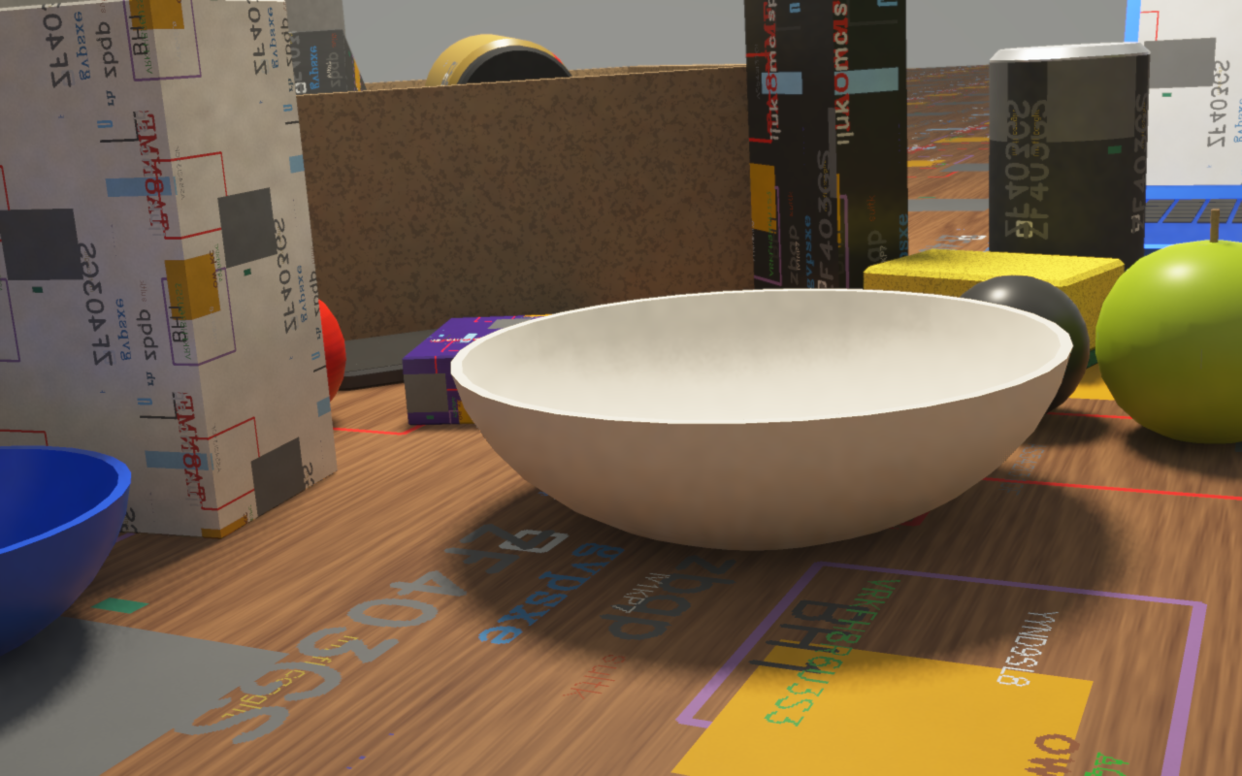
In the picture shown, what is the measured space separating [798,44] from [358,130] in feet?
0.672

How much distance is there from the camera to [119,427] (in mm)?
410

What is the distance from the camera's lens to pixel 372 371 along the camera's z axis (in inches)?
23.07

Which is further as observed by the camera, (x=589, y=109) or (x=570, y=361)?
(x=589, y=109)

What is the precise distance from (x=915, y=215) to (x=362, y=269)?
502 mm

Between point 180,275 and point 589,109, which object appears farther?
point 589,109

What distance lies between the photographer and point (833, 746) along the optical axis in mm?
269

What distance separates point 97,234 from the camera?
396mm

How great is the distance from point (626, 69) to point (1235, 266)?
0.571 meters

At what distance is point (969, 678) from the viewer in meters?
0.294

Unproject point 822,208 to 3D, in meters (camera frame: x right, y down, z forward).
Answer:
(0.088, -0.079, 0.613)

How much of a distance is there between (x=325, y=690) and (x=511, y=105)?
0.412m

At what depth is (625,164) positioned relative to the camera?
0.688 metres

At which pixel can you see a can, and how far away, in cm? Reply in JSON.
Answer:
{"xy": [1069, 150], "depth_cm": 58.2}

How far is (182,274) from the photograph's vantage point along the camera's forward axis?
1.280 feet

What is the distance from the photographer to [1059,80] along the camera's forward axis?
577 millimetres

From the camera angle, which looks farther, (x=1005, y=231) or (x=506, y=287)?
(x=506, y=287)

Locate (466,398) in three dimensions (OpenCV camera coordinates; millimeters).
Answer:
(-41, 3, 371)
